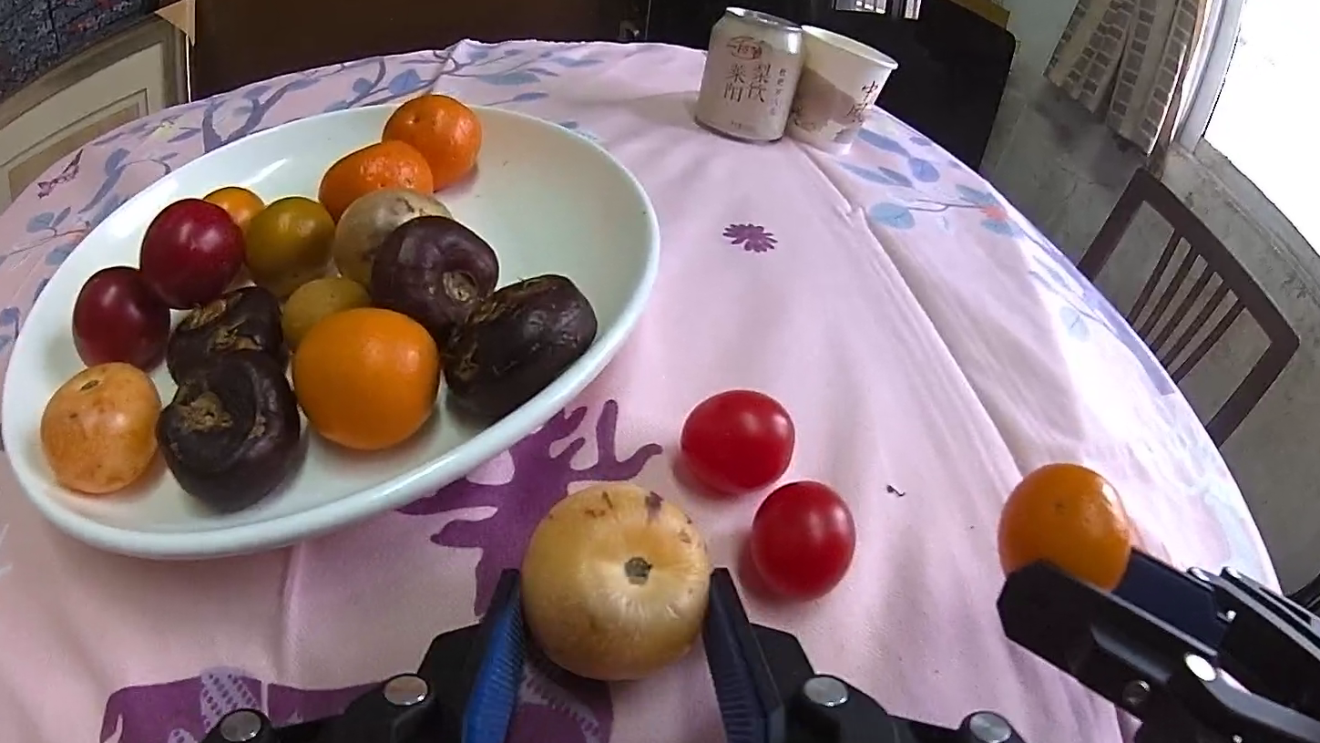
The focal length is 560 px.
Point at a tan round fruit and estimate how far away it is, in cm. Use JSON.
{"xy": [613, 572], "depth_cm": 10.5}
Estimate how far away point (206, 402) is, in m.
0.114
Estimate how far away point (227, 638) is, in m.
0.113
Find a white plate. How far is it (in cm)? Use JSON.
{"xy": [547, 198], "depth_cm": 22.1}
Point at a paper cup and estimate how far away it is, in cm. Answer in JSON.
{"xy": [841, 79], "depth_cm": 29.6}
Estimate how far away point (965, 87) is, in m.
0.958
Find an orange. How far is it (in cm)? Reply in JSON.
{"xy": [365, 367], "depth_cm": 12.3}
